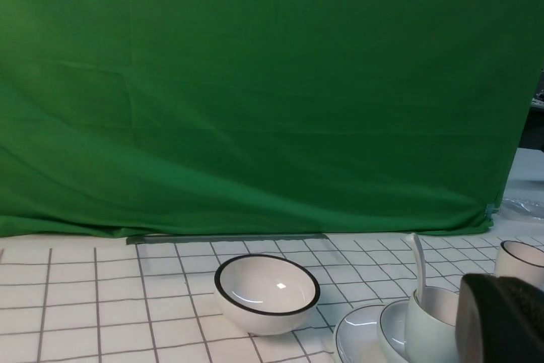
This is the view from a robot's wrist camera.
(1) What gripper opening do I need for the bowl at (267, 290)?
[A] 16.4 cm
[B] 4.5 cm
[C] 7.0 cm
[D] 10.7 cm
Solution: D
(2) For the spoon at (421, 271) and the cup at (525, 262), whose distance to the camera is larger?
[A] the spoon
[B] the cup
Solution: B
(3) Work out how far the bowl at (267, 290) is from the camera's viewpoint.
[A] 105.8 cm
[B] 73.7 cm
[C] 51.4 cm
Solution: C
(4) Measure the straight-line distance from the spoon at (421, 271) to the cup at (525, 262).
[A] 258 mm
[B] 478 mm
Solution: A
